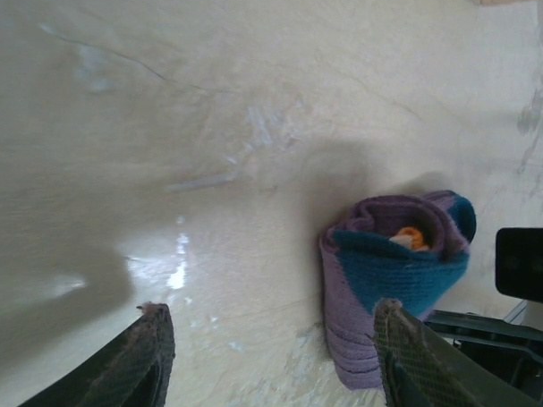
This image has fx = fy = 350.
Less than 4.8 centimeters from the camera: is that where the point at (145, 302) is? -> nope
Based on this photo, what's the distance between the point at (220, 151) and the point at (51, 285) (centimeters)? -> 6.0 centimeters
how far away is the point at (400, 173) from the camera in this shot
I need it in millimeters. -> 188 millimeters
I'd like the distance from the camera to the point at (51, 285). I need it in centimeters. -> 8.9 centimeters
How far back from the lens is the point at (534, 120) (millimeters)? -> 319 millimeters
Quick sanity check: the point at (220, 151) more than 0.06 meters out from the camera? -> yep
